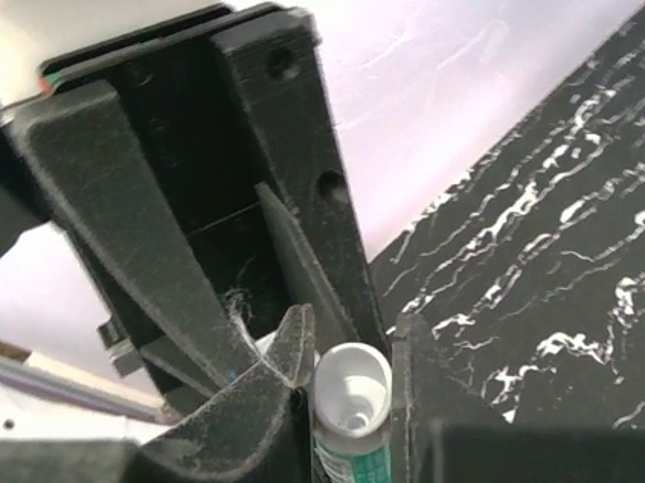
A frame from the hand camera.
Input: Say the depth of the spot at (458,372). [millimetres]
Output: about 582 millimetres
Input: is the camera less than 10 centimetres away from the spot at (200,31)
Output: no
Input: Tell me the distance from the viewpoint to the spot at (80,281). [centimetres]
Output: about 77.4 centimetres
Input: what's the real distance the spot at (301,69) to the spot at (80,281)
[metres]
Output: about 0.672 metres
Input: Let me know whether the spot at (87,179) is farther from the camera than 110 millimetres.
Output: yes
